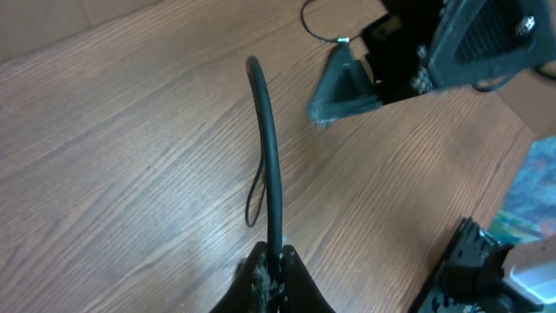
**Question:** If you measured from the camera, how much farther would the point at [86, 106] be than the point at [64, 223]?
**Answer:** 60 mm

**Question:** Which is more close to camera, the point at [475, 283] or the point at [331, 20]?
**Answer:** the point at [475, 283]

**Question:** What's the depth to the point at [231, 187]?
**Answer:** 473 mm

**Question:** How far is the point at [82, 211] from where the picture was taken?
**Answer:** 398 mm

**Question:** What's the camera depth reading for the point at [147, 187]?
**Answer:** 434 mm

